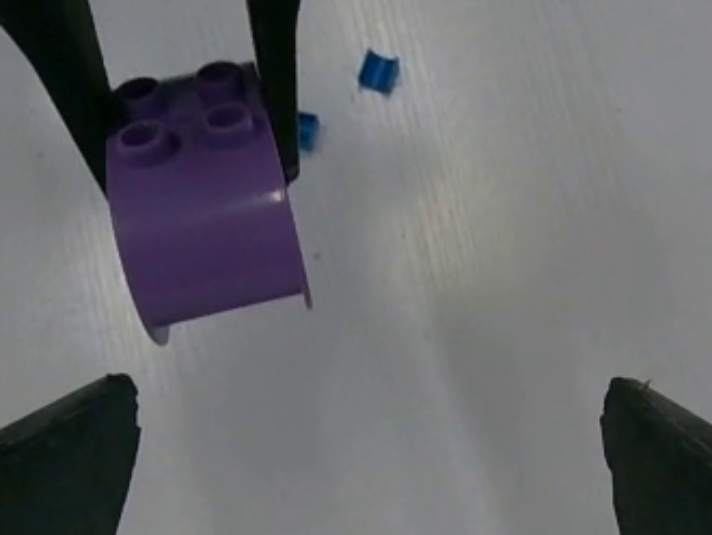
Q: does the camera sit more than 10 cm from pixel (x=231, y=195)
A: Yes
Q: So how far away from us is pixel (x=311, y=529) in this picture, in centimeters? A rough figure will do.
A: 38 cm
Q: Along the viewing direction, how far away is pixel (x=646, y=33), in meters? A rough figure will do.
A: 0.41 m
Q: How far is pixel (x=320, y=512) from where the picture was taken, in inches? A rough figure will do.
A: 15 in
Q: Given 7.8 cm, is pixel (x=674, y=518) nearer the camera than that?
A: No
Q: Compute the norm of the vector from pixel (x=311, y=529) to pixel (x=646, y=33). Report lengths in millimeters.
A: 283 mm
